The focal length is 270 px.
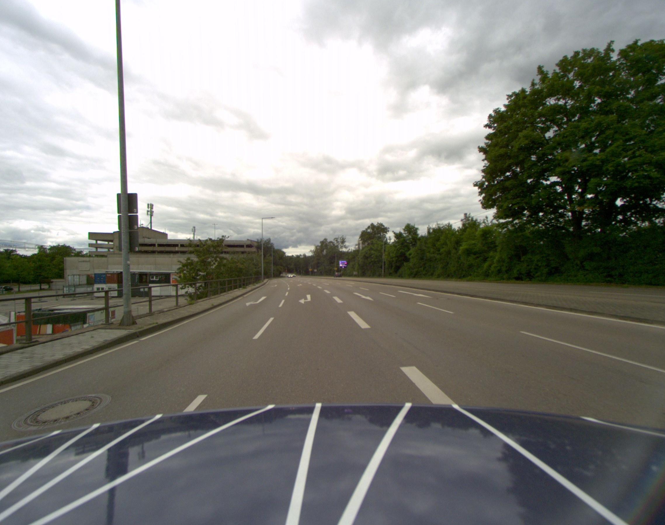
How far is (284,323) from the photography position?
29.7 ft

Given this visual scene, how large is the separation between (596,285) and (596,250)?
98.4 inches

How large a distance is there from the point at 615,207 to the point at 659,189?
7099mm

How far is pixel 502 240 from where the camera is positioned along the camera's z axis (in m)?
25.4

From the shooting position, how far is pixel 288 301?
15.7 metres

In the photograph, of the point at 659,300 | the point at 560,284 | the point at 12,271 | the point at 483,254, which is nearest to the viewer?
the point at 659,300

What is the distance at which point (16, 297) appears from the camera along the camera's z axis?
58313mm

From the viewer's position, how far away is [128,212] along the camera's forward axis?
24.2 feet

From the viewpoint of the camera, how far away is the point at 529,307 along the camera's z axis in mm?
10764

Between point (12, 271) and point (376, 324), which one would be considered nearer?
point (376, 324)

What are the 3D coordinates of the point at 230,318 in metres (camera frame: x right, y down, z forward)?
(-4.05, 2.22, 10.22)

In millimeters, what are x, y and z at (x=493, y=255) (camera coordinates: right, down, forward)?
(15966, -685, 27522)

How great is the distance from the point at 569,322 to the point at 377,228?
59.4m

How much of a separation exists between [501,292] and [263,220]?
37180mm

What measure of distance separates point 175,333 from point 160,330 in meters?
0.48

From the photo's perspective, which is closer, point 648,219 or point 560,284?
point 648,219

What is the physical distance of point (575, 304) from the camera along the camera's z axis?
11228 mm

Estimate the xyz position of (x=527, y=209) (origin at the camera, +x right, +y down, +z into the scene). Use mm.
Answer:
(13176, -3586, 18956)

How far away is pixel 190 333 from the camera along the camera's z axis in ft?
25.8

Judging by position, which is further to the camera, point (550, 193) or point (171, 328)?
point (550, 193)

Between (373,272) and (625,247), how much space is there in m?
44.2

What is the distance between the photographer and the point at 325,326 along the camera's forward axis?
28.6ft

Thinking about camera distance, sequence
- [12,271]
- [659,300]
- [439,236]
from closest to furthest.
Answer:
[659,300] < [439,236] < [12,271]
